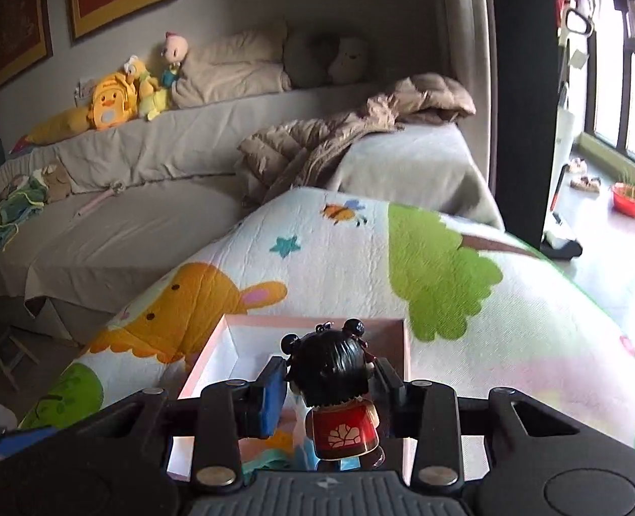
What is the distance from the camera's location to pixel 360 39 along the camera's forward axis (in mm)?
1185

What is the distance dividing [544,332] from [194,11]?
1649 mm

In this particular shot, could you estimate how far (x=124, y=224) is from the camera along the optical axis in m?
1.061

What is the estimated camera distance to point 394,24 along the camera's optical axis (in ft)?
3.810

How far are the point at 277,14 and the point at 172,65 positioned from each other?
0.478 m

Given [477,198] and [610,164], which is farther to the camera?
[610,164]

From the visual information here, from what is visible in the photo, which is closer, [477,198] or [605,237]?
[477,198]

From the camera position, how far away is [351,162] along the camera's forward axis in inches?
26.42

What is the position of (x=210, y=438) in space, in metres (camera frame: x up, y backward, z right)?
(-0.036, -0.067, -0.022)

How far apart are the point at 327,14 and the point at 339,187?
37.47 inches

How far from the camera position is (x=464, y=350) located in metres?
0.382

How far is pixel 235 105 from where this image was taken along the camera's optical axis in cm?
125.6

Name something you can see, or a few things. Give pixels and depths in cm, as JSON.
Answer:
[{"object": "red bowl", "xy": [633, 198], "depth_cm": 180.3}, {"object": "box", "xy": [242, 334], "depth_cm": 40.6}, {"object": "small doll", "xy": [340, 390], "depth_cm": 12.0}, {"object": "grey sofa", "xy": [120, 218], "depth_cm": 112.3}]

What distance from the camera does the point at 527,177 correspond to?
1077 mm

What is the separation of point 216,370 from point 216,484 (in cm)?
34.2

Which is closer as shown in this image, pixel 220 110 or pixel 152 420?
pixel 152 420

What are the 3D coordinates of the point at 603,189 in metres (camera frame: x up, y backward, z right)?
(0.522, -2.101, 2.043)

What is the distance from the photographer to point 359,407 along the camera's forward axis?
0.118m
